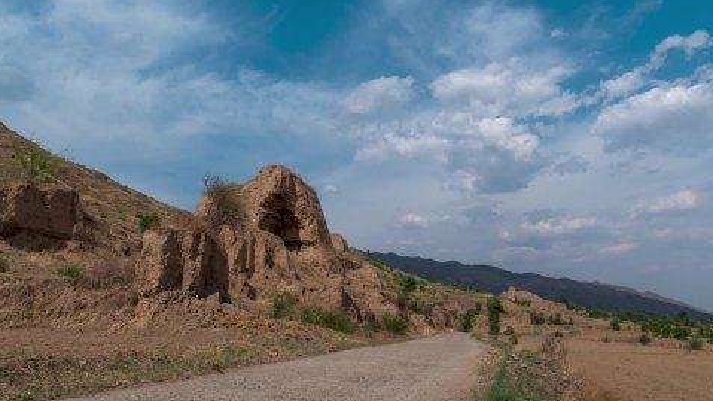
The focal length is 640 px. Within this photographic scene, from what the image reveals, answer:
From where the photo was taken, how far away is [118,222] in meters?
41.1

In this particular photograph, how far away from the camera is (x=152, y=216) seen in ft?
139

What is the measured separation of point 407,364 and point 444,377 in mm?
3051

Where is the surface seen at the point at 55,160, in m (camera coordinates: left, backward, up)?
(23.79, -51.34, 3.20)

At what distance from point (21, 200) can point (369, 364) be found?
1847 centimetres

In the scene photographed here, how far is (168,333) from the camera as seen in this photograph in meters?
19.5

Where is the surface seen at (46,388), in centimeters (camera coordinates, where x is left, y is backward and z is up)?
(490, -1042, -296)

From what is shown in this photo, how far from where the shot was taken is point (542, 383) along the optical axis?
18079 millimetres

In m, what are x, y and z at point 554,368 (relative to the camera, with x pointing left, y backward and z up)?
(-7.27, -23.76, -6.16)

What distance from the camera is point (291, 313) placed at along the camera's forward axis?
28.2 metres

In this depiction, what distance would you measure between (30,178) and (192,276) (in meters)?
15.0

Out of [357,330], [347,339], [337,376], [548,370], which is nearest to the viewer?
[337,376]

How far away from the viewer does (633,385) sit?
2372 centimetres

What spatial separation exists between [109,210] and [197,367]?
35.8m

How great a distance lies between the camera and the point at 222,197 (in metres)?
37.0

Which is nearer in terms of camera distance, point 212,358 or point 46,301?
point 212,358

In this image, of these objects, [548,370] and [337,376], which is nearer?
[337,376]

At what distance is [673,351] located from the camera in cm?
4713

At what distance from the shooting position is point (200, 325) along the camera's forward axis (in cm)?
2065

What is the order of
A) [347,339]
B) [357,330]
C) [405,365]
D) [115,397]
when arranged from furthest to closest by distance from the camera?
[357,330], [347,339], [405,365], [115,397]

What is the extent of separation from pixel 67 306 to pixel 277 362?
7.25m

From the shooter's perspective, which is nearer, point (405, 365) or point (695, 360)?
point (405, 365)

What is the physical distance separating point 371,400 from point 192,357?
18.4 ft
